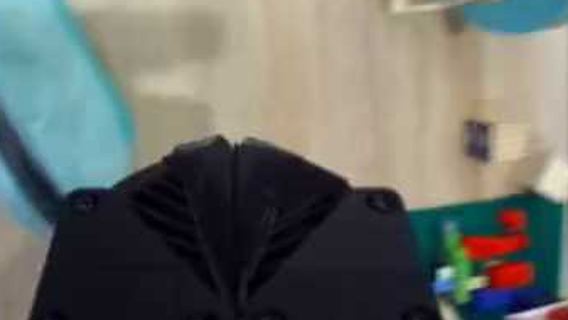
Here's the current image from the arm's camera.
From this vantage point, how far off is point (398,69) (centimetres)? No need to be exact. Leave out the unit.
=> 45
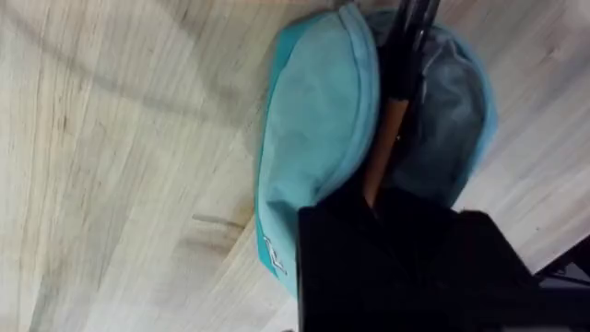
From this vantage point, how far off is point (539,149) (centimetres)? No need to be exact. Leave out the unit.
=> 28
